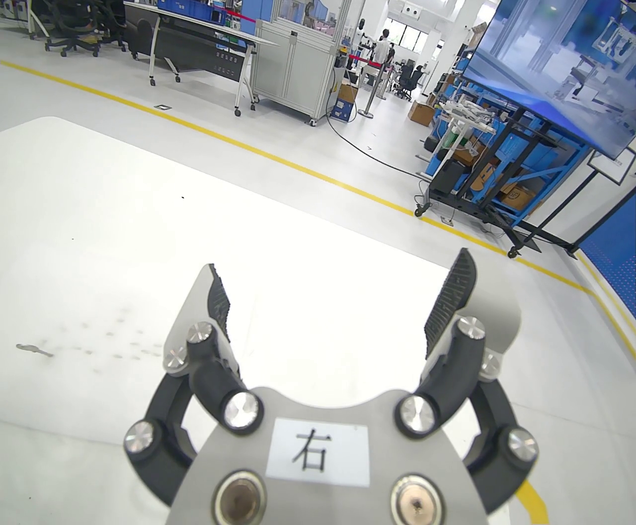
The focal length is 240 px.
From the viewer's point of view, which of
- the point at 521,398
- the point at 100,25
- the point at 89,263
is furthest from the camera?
the point at 100,25

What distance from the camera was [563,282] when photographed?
2095 millimetres

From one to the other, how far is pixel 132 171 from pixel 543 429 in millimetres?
1865

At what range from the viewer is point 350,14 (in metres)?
2.686

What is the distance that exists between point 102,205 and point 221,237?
19.6 cm

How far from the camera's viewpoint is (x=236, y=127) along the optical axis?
92.57 inches

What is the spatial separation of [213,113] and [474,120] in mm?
2844

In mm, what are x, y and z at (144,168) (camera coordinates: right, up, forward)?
(-349, 155, 435)

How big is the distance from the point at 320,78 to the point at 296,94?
347mm

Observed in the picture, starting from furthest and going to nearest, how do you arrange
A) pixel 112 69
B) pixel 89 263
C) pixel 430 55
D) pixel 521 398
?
pixel 430 55
pixel 112 69
pixel 521 398
pixel 89 263

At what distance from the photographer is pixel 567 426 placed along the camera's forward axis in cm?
108.6

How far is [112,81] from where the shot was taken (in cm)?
231.0

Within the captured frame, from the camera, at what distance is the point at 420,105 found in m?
5.543

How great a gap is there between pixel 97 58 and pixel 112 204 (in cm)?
427.8

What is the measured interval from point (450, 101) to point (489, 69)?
125.8 centimetres

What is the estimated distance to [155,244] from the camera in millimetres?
334

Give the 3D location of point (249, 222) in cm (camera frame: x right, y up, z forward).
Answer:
(-13.4, 4.7, 42.3)

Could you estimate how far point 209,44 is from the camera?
2.321 metres

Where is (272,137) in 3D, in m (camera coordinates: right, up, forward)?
(-0.537, 1.163, 2.439)

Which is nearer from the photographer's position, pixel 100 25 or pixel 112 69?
pixel 112 69

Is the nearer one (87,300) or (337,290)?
(87,300)

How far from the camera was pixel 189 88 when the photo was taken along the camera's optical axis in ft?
8.937

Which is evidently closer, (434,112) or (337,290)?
(337,290)
